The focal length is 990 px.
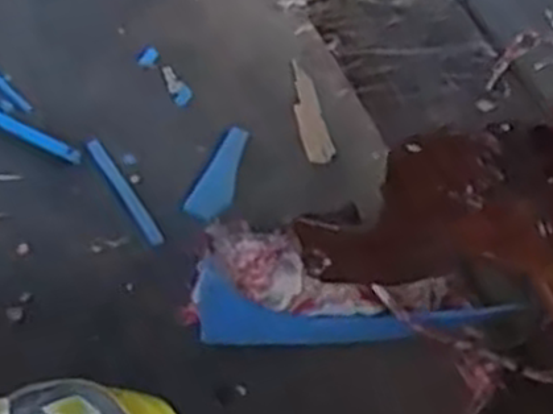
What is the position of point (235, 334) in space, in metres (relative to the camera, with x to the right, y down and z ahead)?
(-0.042, 0.129, 1.014)

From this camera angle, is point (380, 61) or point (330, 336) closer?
point (330, 336)

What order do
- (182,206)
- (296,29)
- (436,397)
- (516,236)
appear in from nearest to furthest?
(516,236) → (436,397) → (182,206) → (296,29)

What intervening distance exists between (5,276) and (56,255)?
0.190 feet

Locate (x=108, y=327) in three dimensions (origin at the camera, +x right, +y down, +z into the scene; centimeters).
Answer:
(-17.2, 12.4, 101.3)

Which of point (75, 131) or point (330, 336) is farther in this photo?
point (75, 131)

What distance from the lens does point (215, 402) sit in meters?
0.995

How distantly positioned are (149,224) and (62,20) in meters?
0.358

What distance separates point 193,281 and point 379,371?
0.685 ft

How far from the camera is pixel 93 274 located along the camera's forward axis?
105.2 centimetres

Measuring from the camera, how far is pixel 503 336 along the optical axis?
42.45 inches

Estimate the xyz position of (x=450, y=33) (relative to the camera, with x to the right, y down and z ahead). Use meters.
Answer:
(0.245, -0.245, 1.411)

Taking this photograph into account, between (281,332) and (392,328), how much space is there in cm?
11.3

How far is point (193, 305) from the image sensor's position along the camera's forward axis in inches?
40.15

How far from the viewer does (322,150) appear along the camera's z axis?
1.195m

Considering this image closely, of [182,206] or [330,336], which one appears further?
[182,206]

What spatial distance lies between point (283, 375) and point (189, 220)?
0.729 feet

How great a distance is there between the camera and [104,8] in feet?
4.339

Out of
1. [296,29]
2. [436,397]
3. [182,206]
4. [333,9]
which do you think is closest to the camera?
[436,397]

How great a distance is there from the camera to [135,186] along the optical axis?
1.144 metres

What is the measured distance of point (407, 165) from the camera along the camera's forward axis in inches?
18.42

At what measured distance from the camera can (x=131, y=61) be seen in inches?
49.19

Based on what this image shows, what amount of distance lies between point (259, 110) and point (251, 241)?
0.782ft
